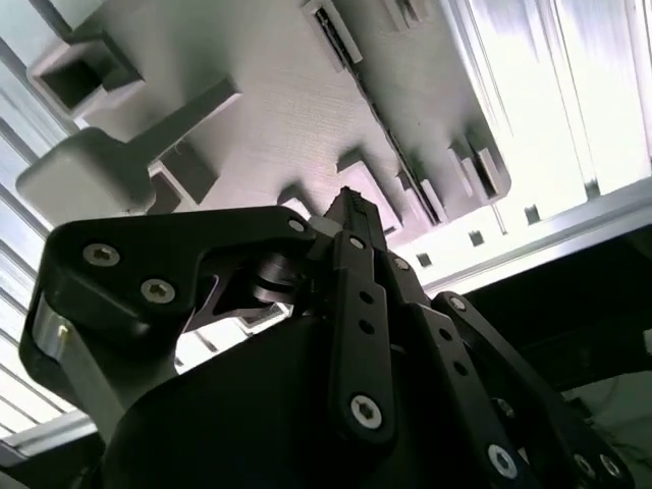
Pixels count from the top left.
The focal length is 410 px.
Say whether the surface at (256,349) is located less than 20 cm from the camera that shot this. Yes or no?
Yes

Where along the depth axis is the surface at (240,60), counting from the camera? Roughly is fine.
22 cm

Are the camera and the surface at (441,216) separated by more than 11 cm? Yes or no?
Yes

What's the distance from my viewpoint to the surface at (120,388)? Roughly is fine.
7 cm

